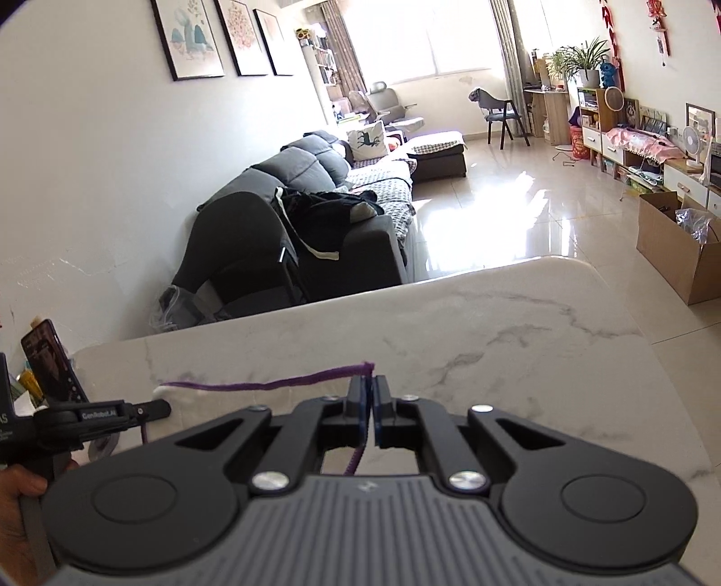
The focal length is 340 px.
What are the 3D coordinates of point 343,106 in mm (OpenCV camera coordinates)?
(-367, -2514, 3811)

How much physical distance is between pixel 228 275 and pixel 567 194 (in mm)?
2478

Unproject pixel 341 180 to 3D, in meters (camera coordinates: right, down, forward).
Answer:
(-0.230, -0.935, 2.470)

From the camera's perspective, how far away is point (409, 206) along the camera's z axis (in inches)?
74.14

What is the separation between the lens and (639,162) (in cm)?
182.5

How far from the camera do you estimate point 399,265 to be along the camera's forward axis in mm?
1263

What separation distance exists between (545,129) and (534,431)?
4.60 meters

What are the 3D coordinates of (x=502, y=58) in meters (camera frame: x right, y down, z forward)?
(1.765, -3.267, 3.393)

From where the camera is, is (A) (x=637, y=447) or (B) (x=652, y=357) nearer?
(A) (x=637, y=447)

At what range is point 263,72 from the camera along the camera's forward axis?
6.693 ft

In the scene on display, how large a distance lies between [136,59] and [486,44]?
4.37m

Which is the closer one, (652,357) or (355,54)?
(652,357)

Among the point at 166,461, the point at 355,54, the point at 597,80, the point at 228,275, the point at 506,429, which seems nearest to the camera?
the point at 166,461

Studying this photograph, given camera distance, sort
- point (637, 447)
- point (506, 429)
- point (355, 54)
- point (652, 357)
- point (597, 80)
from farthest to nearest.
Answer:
point (355, 54), point (597, 80), point (652, 357), point (637, 447), point (506, 429)

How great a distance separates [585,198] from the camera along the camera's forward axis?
2149mm

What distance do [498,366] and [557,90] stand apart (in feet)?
14.02

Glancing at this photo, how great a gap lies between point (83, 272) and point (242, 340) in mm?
743

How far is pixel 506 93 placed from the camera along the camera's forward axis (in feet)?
12.17

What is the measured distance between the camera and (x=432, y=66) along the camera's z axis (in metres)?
3.74

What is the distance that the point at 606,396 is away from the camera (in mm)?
246

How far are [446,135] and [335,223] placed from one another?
2.52m

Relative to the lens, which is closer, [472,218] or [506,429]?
[506,429]

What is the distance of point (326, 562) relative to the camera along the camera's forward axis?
1.44 inches
